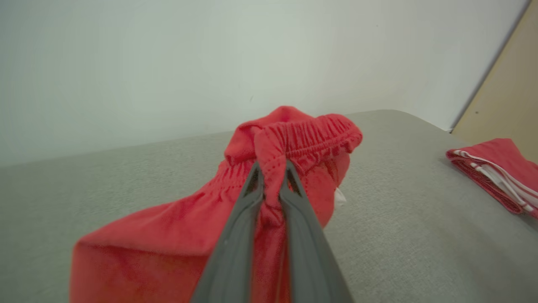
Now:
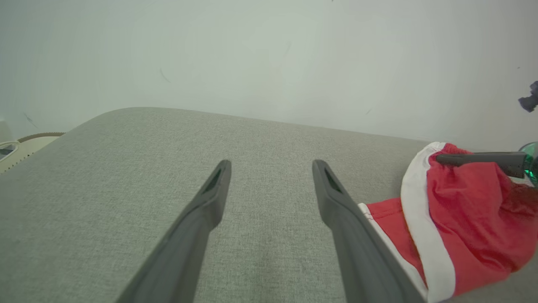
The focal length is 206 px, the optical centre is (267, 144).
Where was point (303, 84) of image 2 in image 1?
[163, 93]
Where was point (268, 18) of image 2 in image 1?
[84, 18]
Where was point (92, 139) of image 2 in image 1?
out of view
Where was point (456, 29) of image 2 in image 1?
[308, 14]
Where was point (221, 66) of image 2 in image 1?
[37, 89]
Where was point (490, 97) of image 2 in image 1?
[351, 74]
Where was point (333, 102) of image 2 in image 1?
[206, 105]
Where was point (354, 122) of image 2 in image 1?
[236, 121]
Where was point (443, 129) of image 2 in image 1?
[320, 110]
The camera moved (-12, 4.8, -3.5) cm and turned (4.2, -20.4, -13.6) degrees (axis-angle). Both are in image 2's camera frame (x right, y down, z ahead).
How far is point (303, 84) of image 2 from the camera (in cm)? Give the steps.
In image 1: (163, 93)
Lens distortion: small
With the camera's turn undone = (163, 93) rotated by (-4.2, 20.4, 13.6) degrees = (255, 100)
Shift in x = 255 − 303 = -48 px
Pixels from centre = 255 − 267 = -12 px
Depth = (focal length × move right − pixels from centre × move ahead) / shift = (206 × (-12) − (-12) × (-3.5)) / (-48) = (-2472 − 42) / (-48) = -2514 / (-48) = 52.4 cm
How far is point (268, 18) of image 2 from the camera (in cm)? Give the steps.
In image 1: (84, 18)
Lens distortion: too large to triangulate
Depth by eye ≈ 45.6 cm
